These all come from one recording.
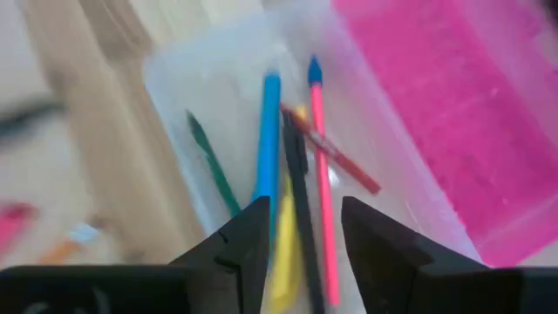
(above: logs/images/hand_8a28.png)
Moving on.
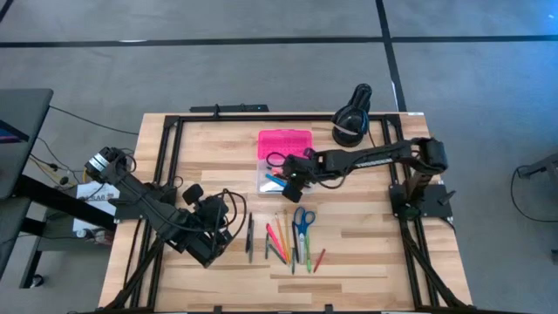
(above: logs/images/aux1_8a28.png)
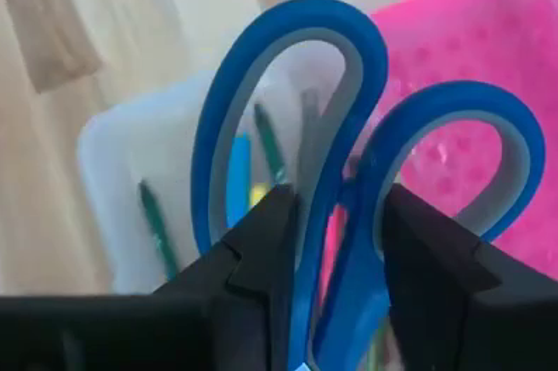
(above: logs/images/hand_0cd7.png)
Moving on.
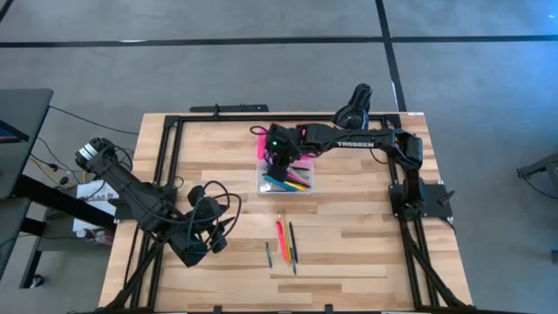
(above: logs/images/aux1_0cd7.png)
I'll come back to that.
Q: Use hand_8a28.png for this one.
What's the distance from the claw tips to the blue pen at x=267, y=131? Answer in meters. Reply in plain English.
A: My estimate: 0.095 m.
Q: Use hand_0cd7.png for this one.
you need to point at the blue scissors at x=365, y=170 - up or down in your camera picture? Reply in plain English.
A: Up, in its own frame.
